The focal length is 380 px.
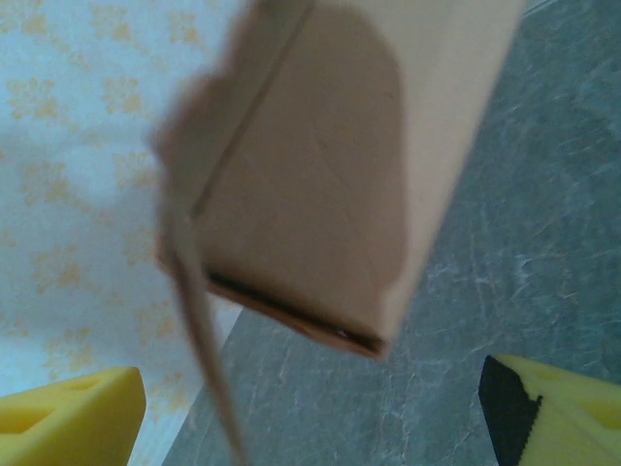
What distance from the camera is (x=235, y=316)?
20.94 inches

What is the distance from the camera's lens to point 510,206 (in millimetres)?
306

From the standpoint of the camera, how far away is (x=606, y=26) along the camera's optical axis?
347 millimetres

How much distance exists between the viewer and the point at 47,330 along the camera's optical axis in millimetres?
405

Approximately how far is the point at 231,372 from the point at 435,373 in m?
0.274

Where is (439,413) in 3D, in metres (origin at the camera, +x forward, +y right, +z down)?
(0.249, 0.088, 0.118)

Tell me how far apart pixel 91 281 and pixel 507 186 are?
442 mm

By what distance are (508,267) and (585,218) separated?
5.7 cm

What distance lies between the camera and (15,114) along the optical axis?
40.9cm

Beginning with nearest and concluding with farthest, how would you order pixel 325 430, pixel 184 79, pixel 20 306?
pixel 325 430
pixel 20 306
pixel 184 79

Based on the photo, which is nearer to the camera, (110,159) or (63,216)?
(63,216)

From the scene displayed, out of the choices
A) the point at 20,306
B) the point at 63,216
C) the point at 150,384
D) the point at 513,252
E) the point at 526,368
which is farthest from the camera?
the point at 150,384

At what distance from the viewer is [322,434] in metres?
0.308

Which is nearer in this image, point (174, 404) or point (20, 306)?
point (20, 306)

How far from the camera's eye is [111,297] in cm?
44.5

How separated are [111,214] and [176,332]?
167mm

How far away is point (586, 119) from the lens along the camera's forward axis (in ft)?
0.990

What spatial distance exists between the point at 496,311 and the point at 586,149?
0.144m

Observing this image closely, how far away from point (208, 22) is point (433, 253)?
0.475m

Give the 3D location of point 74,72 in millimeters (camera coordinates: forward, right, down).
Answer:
(448, -274, -191)

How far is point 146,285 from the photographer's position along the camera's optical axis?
0.469 metres

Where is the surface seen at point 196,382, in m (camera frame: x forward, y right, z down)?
(0.491, -0.141, 0.193)

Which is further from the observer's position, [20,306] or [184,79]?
[184,79]
